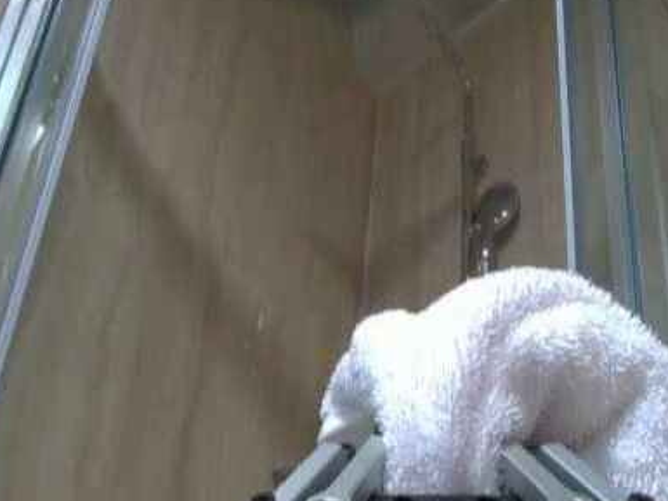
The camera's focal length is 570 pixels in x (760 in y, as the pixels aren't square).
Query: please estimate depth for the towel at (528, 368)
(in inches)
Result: 6.1 in
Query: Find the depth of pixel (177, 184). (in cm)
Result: 117.5 cm
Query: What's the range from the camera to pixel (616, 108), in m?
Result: 0.598 m
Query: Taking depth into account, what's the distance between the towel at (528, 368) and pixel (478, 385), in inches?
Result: 0.6 in
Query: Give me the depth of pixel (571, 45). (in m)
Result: 0.599 m
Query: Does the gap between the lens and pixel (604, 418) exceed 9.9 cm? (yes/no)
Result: yes
